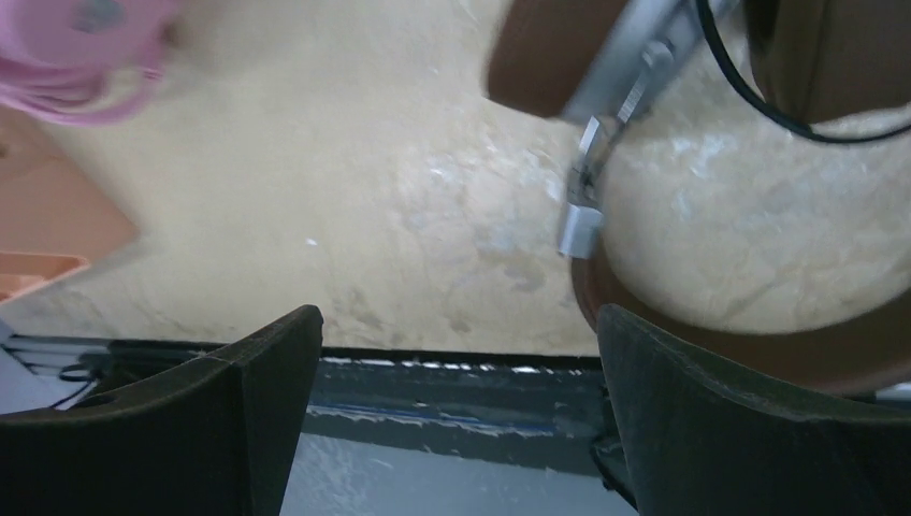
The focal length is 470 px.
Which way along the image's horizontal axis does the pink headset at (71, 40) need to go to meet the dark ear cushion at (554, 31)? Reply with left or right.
right
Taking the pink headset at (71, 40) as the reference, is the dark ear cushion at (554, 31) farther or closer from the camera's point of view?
closer
